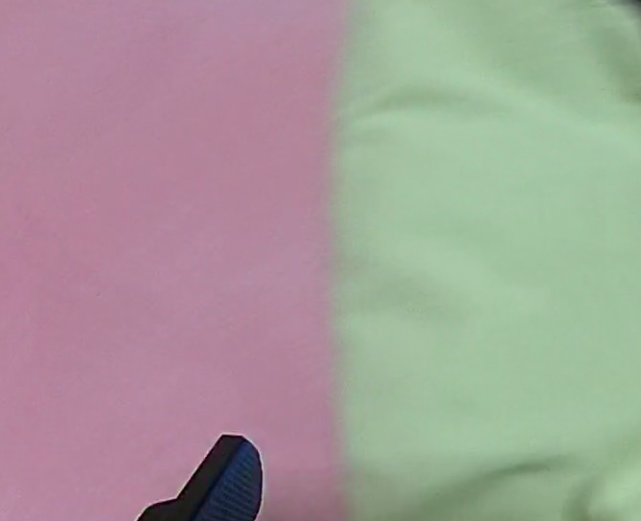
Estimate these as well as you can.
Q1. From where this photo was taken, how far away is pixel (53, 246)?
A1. approx. 229 mm

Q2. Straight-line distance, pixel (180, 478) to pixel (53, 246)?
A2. approx. 108 mm

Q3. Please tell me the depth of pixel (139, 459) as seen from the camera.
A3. approx. 194 mm

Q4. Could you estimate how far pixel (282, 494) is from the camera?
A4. approx. 193 mm

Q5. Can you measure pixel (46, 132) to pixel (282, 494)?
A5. approx. 200 mm

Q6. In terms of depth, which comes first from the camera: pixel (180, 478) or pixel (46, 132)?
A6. pixel (180, 478)

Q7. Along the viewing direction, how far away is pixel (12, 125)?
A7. approx. 268 mm

